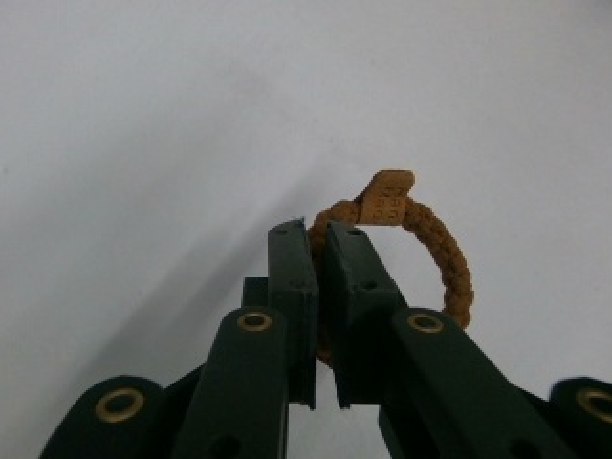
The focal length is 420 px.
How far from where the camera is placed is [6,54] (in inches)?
6.48

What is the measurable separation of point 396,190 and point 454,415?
0.056 meters

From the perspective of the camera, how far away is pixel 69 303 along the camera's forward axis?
13.9cm

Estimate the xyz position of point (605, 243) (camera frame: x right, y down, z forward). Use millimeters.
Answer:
(137, 7, 199)

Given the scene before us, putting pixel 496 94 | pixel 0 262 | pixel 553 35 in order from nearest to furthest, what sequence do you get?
pixel 0 262 < pixel 496 94 < pixel 553 35

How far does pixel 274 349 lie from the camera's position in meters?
0.064

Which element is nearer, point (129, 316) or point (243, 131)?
point (129, 316)

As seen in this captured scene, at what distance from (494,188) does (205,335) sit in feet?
0.470

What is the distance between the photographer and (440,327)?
0.235 ft

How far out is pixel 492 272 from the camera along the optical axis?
180mm

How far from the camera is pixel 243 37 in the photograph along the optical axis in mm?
194

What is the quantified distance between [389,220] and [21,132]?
5.77 inches

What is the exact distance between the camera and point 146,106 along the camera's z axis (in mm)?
171

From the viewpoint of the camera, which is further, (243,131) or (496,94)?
(496,94)

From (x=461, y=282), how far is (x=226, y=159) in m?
0.108

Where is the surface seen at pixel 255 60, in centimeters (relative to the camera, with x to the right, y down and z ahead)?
(-2.4, -7.9, 19.1)

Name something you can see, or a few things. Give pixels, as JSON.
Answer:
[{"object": "braided tan bracelet", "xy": [435, 253]}]

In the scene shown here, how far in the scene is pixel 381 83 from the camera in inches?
7.99
